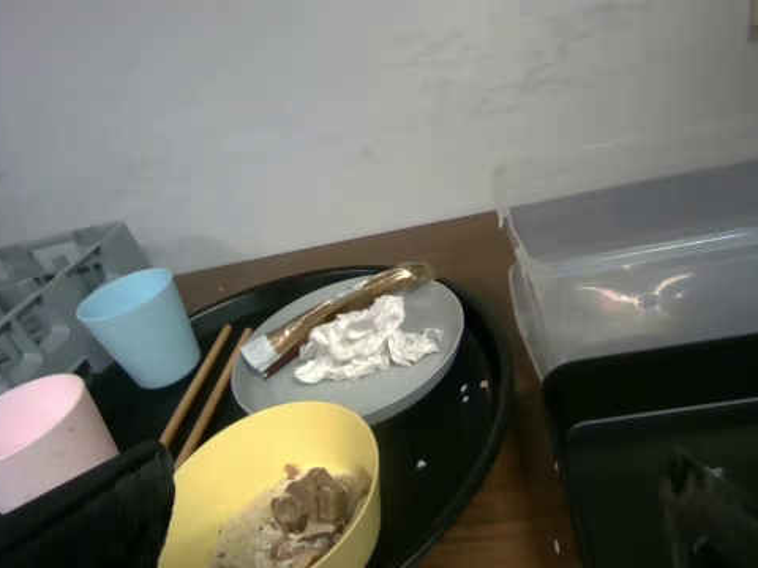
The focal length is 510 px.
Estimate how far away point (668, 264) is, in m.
0.266
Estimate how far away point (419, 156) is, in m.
0.583
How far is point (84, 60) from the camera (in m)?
0.542
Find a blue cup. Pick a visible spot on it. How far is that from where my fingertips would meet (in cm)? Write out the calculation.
Where the fingertips would meet: pixel (412, 470), depth ≈ 9.5 cm
Blue cup: pixel (131, 314), depth ≈ 40.3 cm
Ahead = object depth - fingertip depth = 40.3 - 9.5 = 30.8 cm
Right of the fingertips ≈ -22.3 cm
Down from the fingertips ≈ -0.9 cm
Straight-line distance = sqrt(ahead^2 + right^2 + down^2) = sqrt(30.8^2 + (-22.3)^2 + (-0.9)^2) = 38.0 cm
